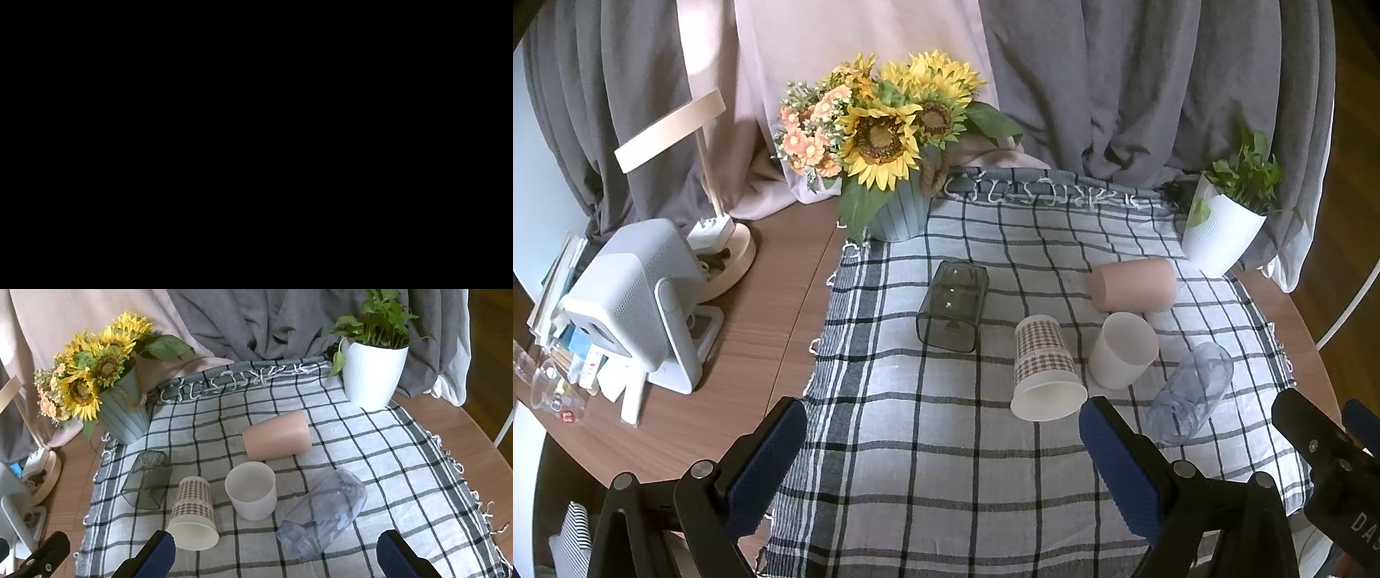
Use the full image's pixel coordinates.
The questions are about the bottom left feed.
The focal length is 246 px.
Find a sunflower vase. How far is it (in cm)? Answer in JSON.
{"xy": [122, 404], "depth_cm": 43.1}
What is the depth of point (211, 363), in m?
0.608
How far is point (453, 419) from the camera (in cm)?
48.4
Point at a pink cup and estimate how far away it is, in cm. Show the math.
Position in the image: (276, 436)
Edges: (244, 445), (309, 428)
Size in the image = √((309 - 244)² + (445 - 428)²) = 67 px
Physical size ≈ 10.9 cm
Distance from the camera = focal length · physical size / size in the image = 246 · 10.9 / 67 = 40.0 cm
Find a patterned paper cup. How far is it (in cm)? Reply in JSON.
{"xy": [193, 513], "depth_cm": 30.9}
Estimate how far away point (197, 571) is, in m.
0.316
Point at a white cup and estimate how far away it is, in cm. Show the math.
Position in the image: (252, 490)
Edges: (249, 461), (252, 521)
Size in the image = √((252 - 249)² + (521 - 461)²) = 60 px
Physical size ≈ 8.7 cm
Distance from the camera = focal length · physical size / size in the image = 246 · 8.7 / 60 = 35.7 cm
